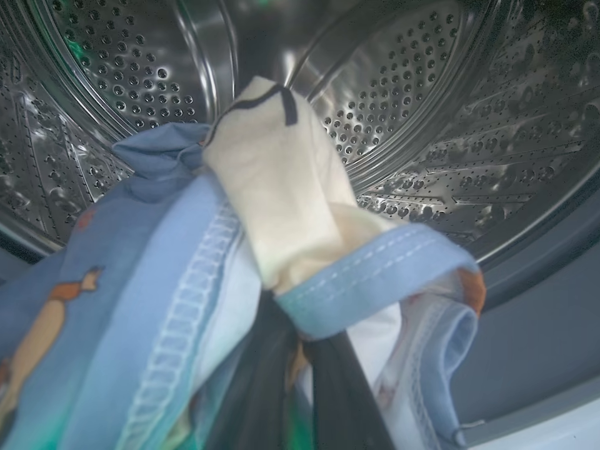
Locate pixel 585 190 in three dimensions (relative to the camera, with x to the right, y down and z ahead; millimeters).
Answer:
(148, -18, 150)

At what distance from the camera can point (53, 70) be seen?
10.90 inches

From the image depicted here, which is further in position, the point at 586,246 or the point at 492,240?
the point at 492,240

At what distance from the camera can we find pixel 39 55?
0.872 ft

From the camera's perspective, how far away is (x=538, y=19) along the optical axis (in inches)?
10.30

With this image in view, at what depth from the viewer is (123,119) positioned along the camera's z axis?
0.32 m

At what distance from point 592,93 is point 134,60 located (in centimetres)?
42.4

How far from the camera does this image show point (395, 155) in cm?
41.6

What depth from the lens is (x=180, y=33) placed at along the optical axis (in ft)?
0.98

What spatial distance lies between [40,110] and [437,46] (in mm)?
404

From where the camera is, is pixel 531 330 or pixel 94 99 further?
pixel 94 99

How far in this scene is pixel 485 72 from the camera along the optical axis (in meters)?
0.32

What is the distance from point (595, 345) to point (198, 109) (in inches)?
14.72

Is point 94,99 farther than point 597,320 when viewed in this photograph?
Yes

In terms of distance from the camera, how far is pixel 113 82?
309mm

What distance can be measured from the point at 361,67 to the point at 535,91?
6.97 inches

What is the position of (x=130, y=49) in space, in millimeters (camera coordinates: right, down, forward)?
(-171, -178, 300)
